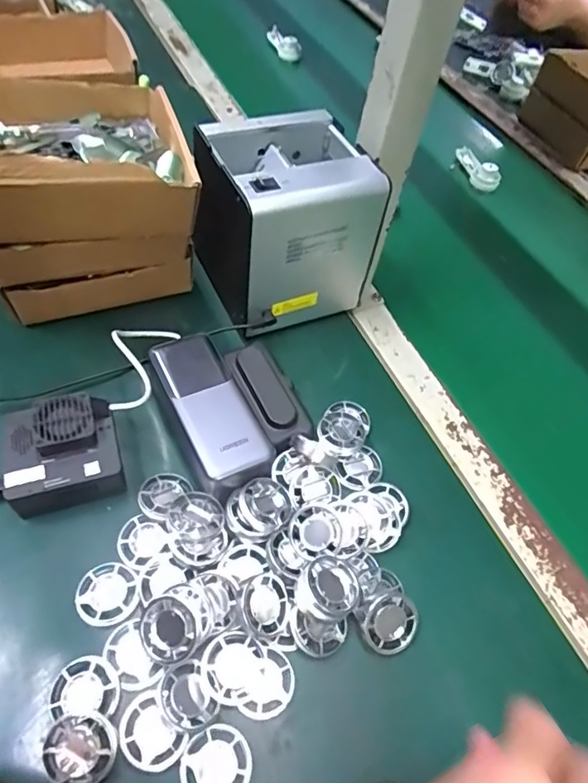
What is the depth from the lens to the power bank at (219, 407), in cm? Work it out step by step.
Edge pixels: (181, 338), (246, 470)
Actual size across the line of sight ~ 11.5 cm
Size in pixels = sqrt((246 - 181)**2 + (470 - 338)**2) = 147 px
Focal length ~ 530 px
Depth = focal length * actual size / size in pixels = 530 * 11.5 / 147 = 41.5 cm
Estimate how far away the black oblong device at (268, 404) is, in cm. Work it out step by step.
Edge pixels: (243, 347), (295, 439)
Actual size across the line of sight ~ 9.1 cm
Size in pixels = sqrt((295 - 243)**2 + (439 - 347)**2) = 106 px
Depth = focal length * actual size / size in pixels = 530 * 9.1 / 106 = 45.5 cm
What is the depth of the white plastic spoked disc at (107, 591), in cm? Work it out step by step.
Edge pixels: (74, 598), (140, 597)
Actual size across the line of sight ~ 4.3 cm
Size in pixels = sqrt((140 - 74)**2 + (598 - 597)**2) = 66 px
Depth = focal length * actual size / size in pixels = 530 * 4.3 / 66 = 34.5 cm
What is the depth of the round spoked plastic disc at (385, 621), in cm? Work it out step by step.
Edge pixels: (388, 594), (388, 656)
Actual size across the line of sight ~ 4.1 cm
Size in pixels = 656 - 594 = 62 px
Depth = focal length * actual size / size in pixels = 530 * 4.1 / 62 = 35.0 cm
